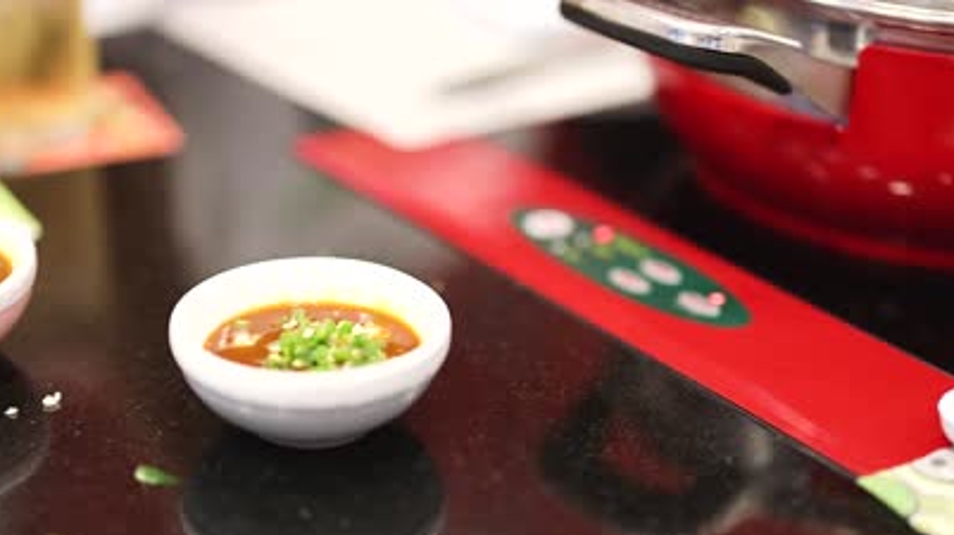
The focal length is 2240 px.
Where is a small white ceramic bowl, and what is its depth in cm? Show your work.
Position in the image: (315, 391)
Edges: (174, 353), (448, 345)
Size in pixels = sqrt((448 - 174)^2 + (353 - 345)^2) = 274 px
True size: about 9.1 cm
Distance = focal length * true size / size in pixels = 2240 * 9.1 / 274 = 74.4 cm
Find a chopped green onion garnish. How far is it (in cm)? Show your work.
Position in the image: (324, 343)
Edges: (267, 348), (384, 341)
Size in pixels = sqrt((384 - 267)^2 + (348 - 341)^2) = 117 px
True size: about 4.0 cm
Distance = focal length * true size / size in pixels = 2240 * 4.0 / 117 = 76.6 cm
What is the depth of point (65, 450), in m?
0.785
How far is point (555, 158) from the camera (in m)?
1.057
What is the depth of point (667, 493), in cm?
76.6
